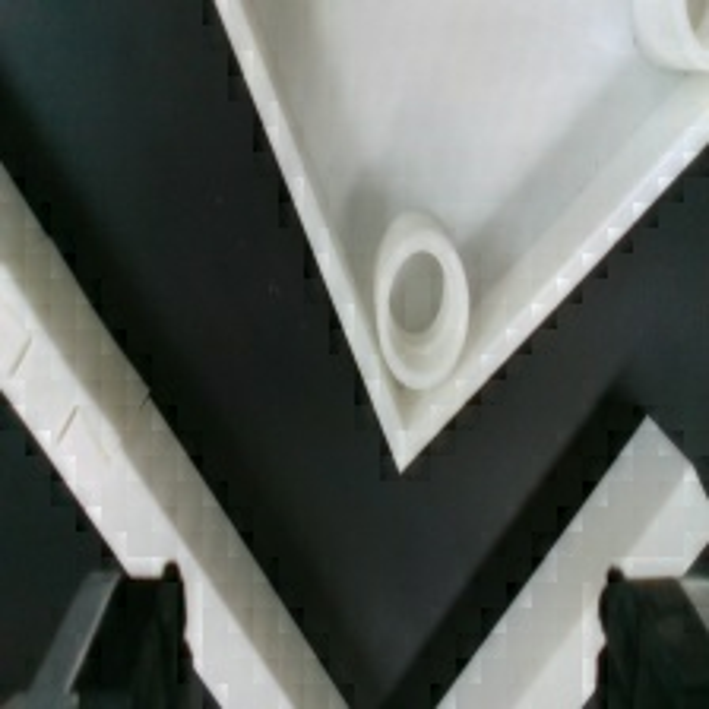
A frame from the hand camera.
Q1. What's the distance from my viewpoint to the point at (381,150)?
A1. 19.2 centimeters.

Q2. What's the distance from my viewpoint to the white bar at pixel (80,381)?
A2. 18.0 centimeters.

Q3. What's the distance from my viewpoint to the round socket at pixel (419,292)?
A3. 20.3 centimeters.

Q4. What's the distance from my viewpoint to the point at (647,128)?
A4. 18.8 centimeters.

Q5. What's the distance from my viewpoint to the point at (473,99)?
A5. 19.0 centimeters.

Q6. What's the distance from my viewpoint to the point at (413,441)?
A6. 17.9 centimeters.

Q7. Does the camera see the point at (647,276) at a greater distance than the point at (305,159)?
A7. Yes.

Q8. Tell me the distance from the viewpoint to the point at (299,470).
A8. 21.5 centimeters.

